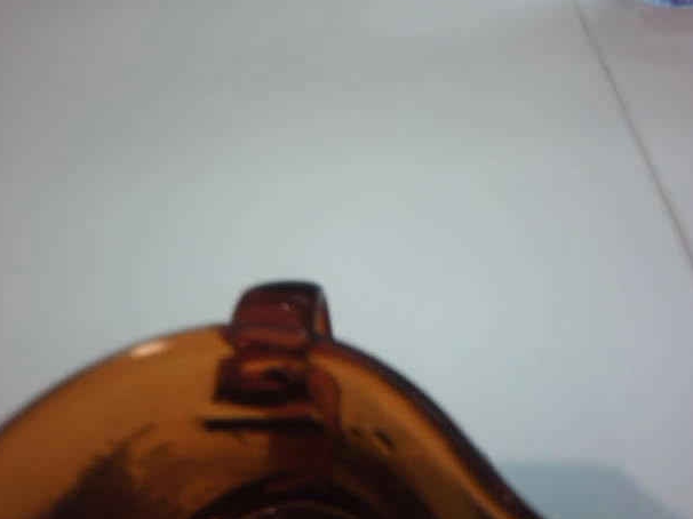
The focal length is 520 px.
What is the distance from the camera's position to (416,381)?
120 millimetres

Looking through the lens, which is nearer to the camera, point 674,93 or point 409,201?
point 409,201

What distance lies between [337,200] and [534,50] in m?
0.107

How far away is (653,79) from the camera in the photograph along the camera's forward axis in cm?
18.3

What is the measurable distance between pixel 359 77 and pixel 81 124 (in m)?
0.107

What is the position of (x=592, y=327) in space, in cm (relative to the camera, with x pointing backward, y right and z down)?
(-12.4, 5.9, 1.6)

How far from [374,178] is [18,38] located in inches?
7.95

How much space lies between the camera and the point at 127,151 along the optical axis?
18.4 cm

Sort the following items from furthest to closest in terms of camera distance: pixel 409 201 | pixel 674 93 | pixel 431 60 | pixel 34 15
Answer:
pixel 34 15
pixel 431 60
pixel 674 93
pixel 409 201

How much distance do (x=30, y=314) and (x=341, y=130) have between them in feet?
0.361

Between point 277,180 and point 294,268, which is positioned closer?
point 294,268

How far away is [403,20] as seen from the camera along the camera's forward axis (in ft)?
0.738

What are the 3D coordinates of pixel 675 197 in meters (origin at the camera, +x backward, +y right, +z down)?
(-0.148, 0.093, -0.018)

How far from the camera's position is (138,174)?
0.176 metres

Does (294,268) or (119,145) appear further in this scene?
(119,145)

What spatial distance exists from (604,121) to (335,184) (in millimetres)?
91

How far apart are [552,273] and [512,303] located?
0.048 ft

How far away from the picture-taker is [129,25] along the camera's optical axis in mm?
244

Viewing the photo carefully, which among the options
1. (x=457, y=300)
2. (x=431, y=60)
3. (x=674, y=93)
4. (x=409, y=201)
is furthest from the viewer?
(x=431, y=60)

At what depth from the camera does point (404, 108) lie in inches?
7.30

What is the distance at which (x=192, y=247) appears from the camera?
0.153 m

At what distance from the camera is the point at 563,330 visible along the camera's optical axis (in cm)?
12.4

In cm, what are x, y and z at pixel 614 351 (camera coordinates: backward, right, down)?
(-12.0, 6.1, 2.1)
